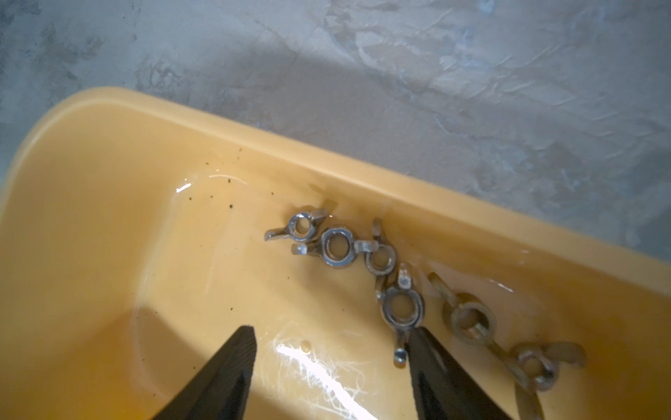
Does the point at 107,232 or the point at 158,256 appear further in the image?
the point at 158,256

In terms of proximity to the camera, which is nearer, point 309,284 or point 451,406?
point 451,406

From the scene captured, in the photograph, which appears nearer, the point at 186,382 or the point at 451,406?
the point at 451,406

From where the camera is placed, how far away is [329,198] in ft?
0.41

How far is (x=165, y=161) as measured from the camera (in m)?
0.14

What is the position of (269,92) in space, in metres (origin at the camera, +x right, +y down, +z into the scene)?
(-0.038, -0.066, 0.146)

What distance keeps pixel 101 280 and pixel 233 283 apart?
0.07 meters

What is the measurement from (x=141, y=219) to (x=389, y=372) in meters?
0.16

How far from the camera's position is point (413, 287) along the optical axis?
108 mm

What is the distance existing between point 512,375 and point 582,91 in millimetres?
124

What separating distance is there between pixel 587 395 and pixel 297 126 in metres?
0.18

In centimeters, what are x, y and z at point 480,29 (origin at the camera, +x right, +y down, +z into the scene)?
(7.7, -8.5, 12.1)

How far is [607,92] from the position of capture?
106mm

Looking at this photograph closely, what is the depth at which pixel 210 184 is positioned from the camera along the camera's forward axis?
5.91 inches

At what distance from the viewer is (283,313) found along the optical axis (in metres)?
0.13

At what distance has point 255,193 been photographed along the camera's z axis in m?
0.14

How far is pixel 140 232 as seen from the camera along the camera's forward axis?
0.468 feet
